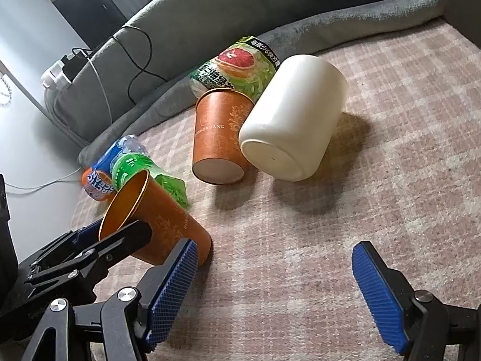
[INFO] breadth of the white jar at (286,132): 6.6 cm
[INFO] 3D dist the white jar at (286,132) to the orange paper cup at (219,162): 8.1 cm
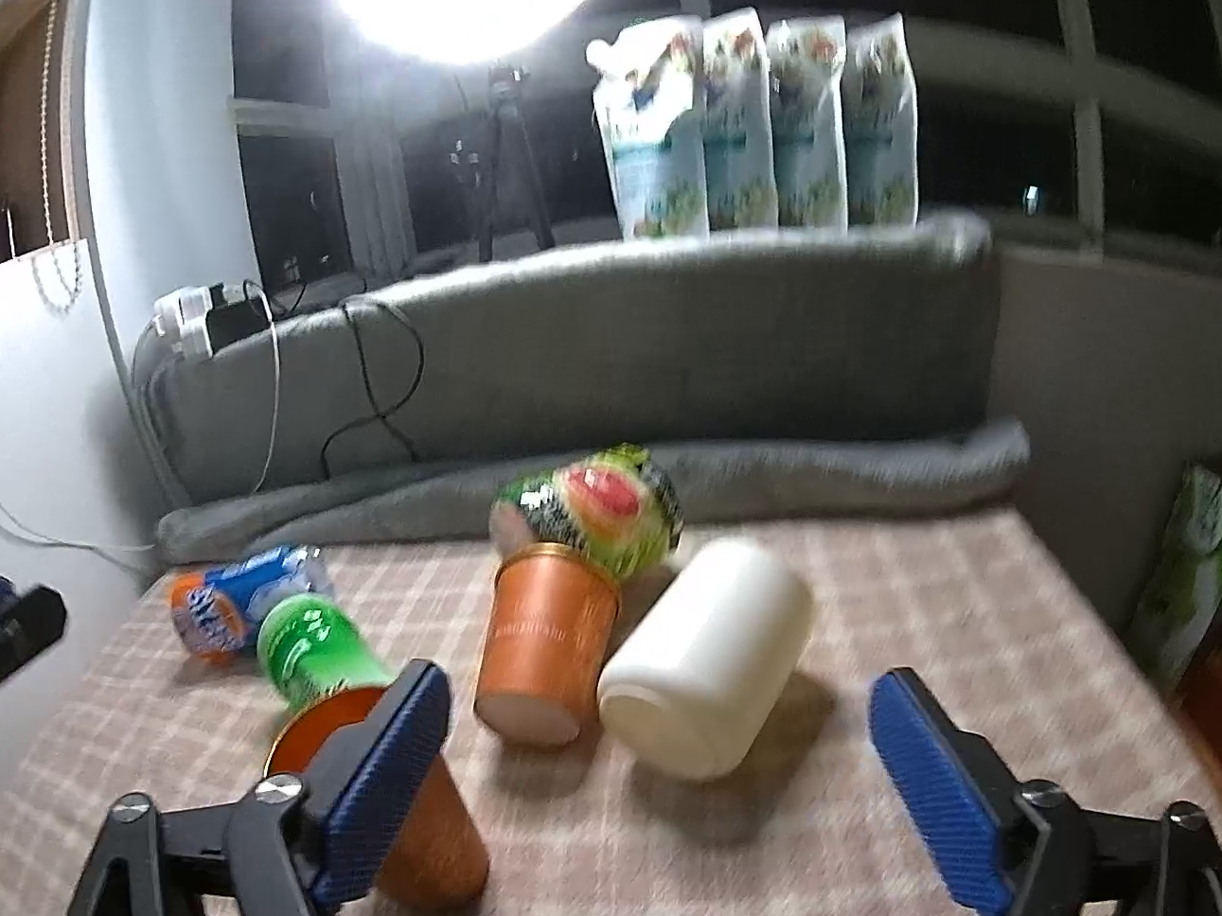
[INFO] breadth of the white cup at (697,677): 6.9 cm
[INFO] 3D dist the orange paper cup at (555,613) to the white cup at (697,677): 8.7 cm
